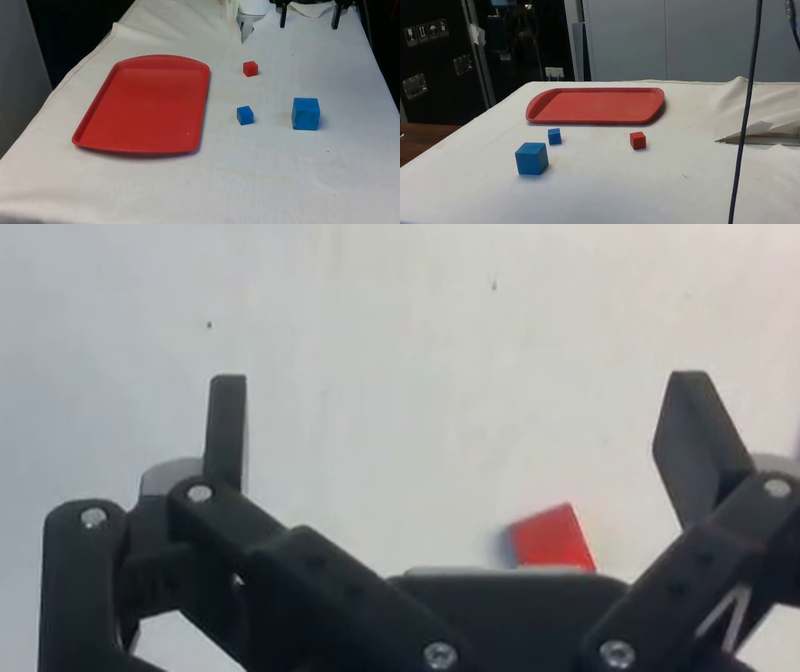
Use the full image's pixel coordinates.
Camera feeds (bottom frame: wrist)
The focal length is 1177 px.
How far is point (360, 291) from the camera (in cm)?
47.3
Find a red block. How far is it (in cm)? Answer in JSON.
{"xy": [555, 541], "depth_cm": 53.0}
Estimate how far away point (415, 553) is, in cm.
55.3
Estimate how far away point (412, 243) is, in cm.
46.1
